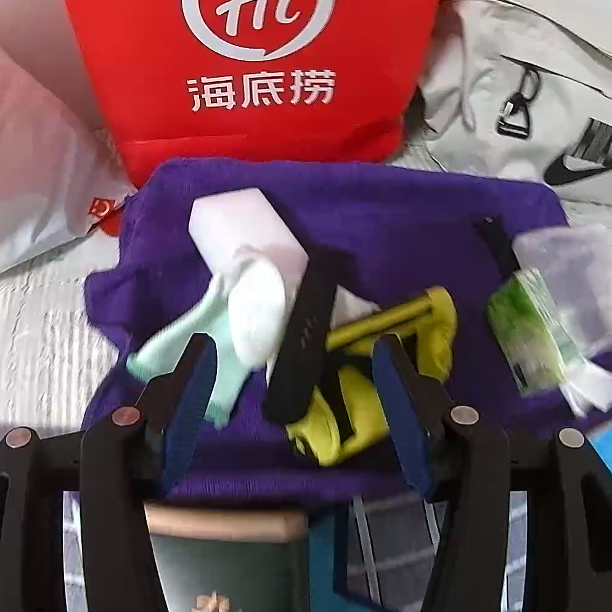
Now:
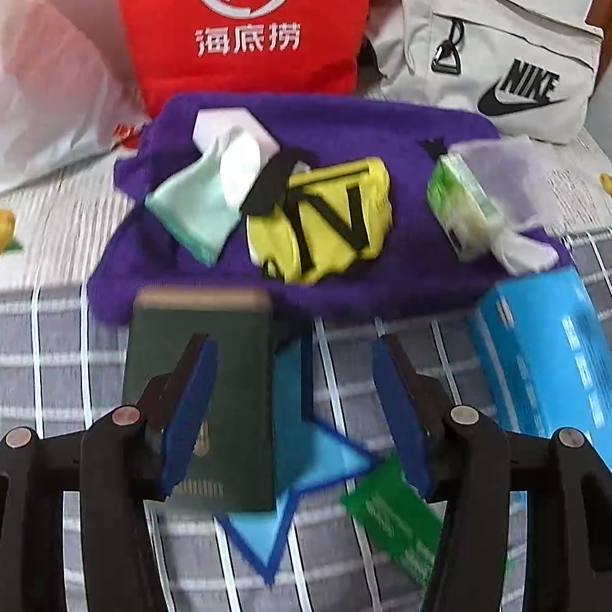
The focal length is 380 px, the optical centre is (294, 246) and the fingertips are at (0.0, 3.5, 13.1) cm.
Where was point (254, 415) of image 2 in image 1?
out of view
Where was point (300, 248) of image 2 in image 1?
[338, 422]
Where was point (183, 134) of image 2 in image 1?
[176, 225]
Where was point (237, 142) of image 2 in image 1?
[250, 273]
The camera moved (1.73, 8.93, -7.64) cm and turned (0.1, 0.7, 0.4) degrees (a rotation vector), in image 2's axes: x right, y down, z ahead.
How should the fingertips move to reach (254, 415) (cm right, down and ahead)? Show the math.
In image 1: out of view, so can't triangulate
Depth by eye ≈ 16.9 cm
Right of the camera ≈ -1.9 cm
Down from the camera ≈ 8.1 cm
From the fingertips = (right, down, depth) - fingertips = (-1.9, 8.1, 16.9) - (0.0, 3.5, 13.1) = (-1.9, 4.6, 3.8) cm
Between the fingers? no
